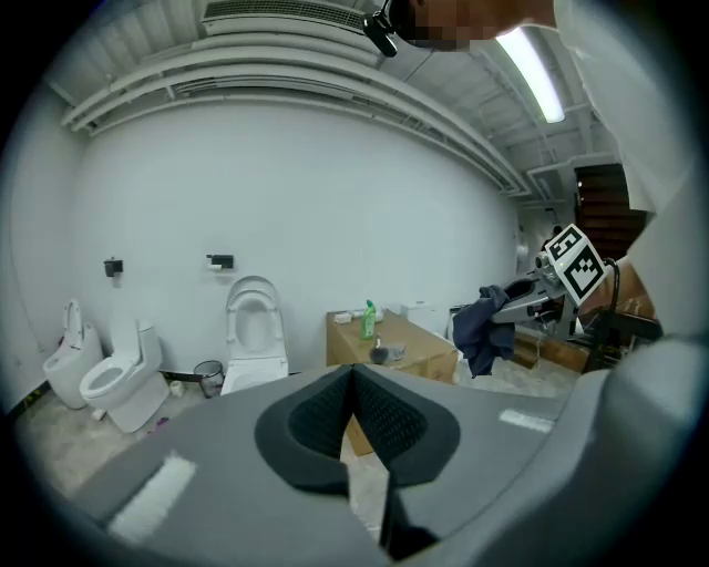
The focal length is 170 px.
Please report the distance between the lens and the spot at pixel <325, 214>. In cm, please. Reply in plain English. The camera depth at the spot at pixel <325, 214> is 125 cm.
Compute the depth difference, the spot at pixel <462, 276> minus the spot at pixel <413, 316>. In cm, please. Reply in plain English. Subtracting the depth of the spot at pixel <413, 316> from that of the spot at pixel <462, 276> gives 48 cm.
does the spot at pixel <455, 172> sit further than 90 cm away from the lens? Yep.
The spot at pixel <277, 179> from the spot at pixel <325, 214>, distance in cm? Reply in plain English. The estimated distance from the spot at pixel <325, 214> to the spot at pixel <277, 179> is 46 cm.
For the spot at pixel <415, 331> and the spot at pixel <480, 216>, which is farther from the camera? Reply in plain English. Given the spot at pixel <415, 331> and the spot at pixel <480, 216>, the farther one from the lens is the spot at pixel <480, 216>.
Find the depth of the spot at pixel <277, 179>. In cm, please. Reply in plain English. The camera is separated from the spot at pixel <277, 179> by 109 cm.
